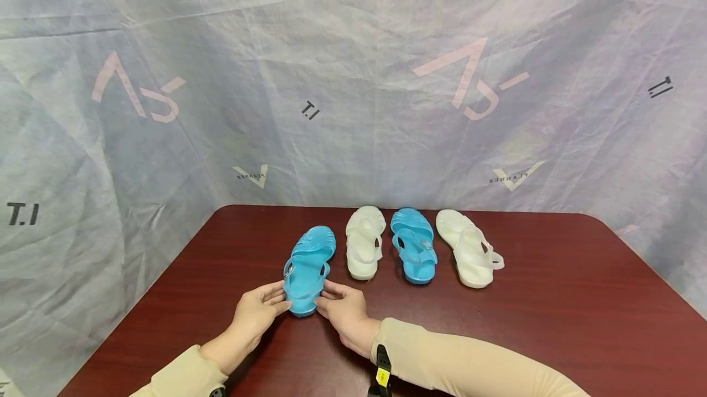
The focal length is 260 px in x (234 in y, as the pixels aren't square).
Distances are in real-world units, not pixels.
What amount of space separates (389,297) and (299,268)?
0.604 feet

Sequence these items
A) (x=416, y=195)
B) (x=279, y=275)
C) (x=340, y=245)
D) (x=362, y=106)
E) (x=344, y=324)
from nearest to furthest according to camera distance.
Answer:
1. (x=344, y=324)
2. (x=362, y=106)
3. (x=279, y=275)
4. (x=340, y=245)
5. (x=416, y=195)

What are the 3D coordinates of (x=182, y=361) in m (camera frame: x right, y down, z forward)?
(-0.206, 0.220, 0.317)

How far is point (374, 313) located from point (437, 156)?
1.219ft

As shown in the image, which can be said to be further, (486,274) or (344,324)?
(486,274)

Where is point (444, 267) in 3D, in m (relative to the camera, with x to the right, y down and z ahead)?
(0.188, 0.157, 0.534)

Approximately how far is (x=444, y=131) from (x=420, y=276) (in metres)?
0.314

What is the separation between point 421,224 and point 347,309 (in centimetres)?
30.2

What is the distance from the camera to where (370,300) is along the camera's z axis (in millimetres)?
487

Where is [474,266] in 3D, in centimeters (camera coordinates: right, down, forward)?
(23.3, 14.5, 50.0)

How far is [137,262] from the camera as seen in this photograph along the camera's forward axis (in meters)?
0.488

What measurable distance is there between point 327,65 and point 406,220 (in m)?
0.394

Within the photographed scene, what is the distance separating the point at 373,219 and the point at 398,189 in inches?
4.24

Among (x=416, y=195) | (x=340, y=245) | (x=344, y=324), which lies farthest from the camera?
(x=416, y=195)

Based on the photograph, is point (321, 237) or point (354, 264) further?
point (321, 237)

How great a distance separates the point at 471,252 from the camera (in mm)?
515

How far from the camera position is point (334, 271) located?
557mm

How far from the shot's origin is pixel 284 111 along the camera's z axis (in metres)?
0.504

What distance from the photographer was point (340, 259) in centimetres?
57.4

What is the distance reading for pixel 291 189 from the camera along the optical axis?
690 millimetres

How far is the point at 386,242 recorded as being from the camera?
23.66 inches

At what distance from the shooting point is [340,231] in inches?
24.95

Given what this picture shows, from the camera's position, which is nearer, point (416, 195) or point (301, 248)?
point (301, 248)
